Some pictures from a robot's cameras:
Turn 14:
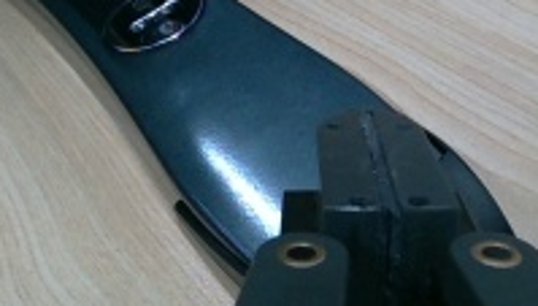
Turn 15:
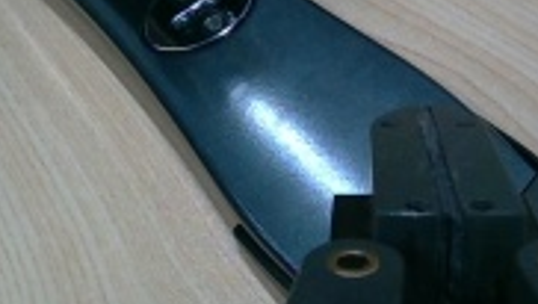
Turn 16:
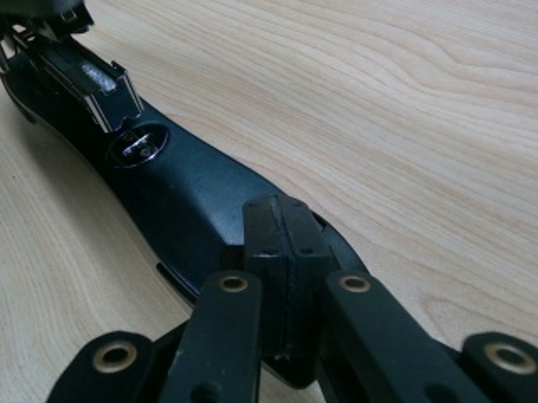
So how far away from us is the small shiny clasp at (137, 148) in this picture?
about 14.8 cm
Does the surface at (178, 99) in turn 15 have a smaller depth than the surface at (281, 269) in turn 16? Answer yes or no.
no
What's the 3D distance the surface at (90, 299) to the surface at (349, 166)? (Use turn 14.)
about 7.3 cm
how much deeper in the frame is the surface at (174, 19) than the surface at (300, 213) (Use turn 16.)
about 16.4 cm
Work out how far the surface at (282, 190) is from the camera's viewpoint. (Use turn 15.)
about 12.1 cm
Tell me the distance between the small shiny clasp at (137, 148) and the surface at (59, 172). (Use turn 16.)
about 5.1 cm
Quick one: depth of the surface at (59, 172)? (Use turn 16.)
about 16.8 cm
